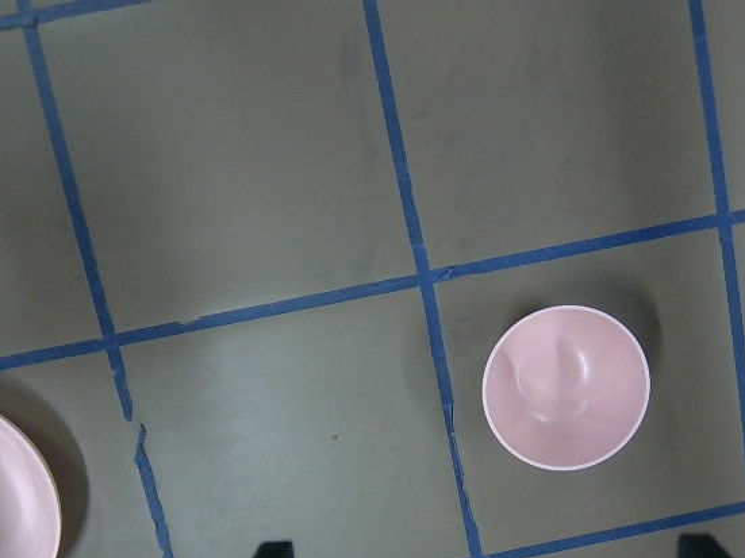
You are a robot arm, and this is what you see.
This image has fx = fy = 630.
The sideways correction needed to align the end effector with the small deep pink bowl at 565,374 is 3.4 inches right.
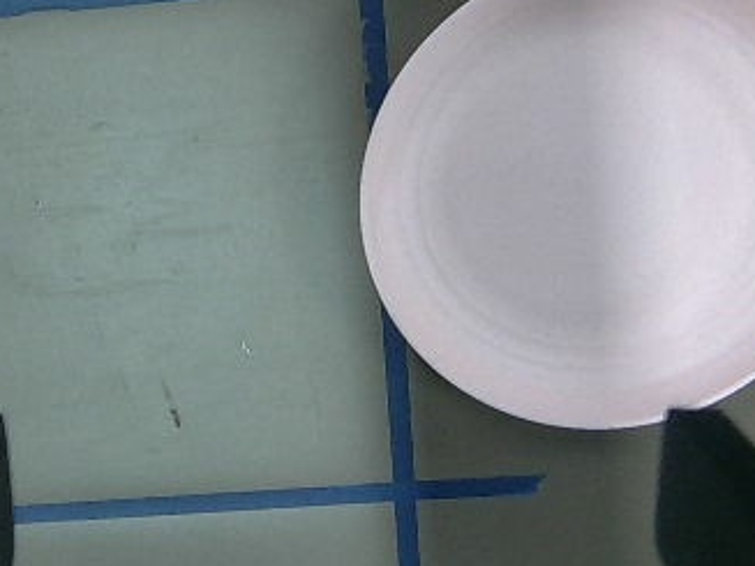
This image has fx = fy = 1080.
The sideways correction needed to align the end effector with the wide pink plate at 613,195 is 5.2 inches right.
